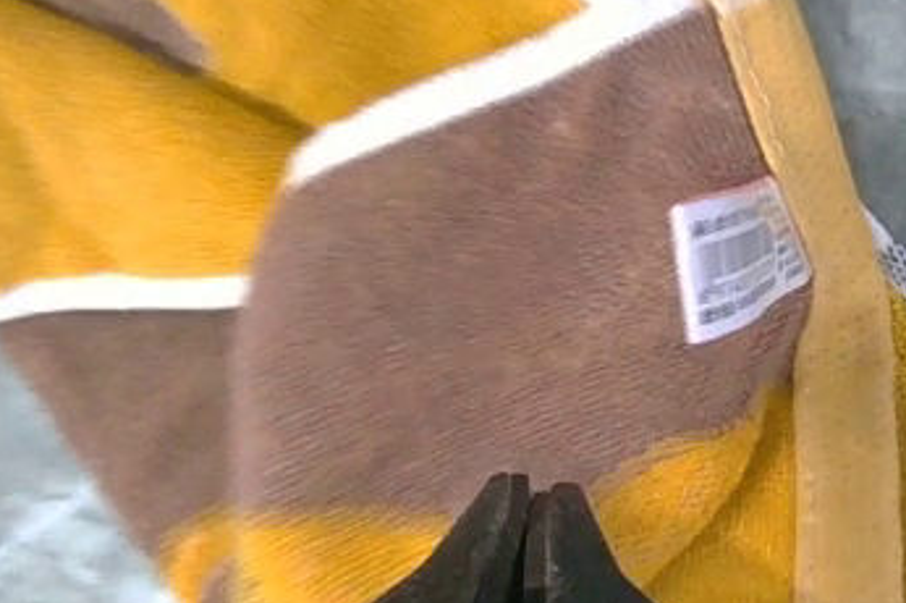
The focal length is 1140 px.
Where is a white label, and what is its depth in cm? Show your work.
Pixel: (739, 255)
Edge pixels: (716, 196), (753, 319)
Size in the image = sqrt((753 - 716)^2 + (319 - 196)^2) = 128 px
Actual size ≈ 2.0 cm
Depth = focal length * actual size / size in the image = 1140 * 2.0 / 128 = 17.8 cm
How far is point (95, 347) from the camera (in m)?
0.216
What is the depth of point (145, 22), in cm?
19.2
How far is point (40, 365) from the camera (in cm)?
22.0
